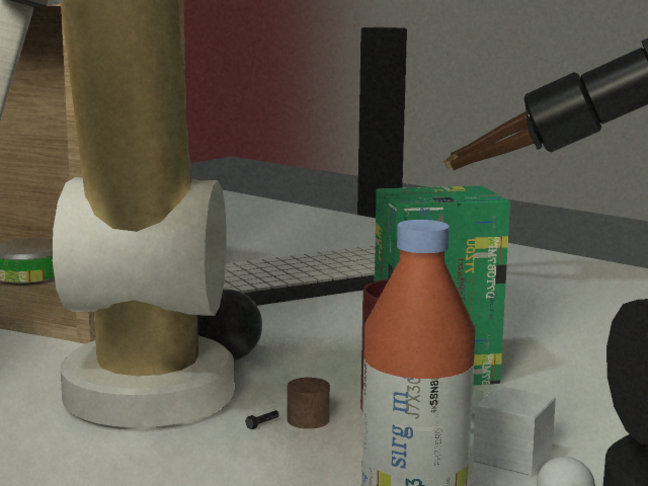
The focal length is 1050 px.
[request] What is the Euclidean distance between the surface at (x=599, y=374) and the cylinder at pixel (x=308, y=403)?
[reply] I'd say 0.292m.
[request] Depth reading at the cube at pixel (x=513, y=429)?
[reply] About 0.749m from the camera.
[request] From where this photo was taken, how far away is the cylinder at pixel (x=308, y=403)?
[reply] 0.819m.
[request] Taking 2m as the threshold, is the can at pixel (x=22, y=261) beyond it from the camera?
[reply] no
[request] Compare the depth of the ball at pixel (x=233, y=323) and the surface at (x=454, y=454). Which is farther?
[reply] The ball at pixel (x=233, y=323), it's more distant.
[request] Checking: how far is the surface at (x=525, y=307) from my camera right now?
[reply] The surface at (x=525, y=307) sits about 1.141m away.
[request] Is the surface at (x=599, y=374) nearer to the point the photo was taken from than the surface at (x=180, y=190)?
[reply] no
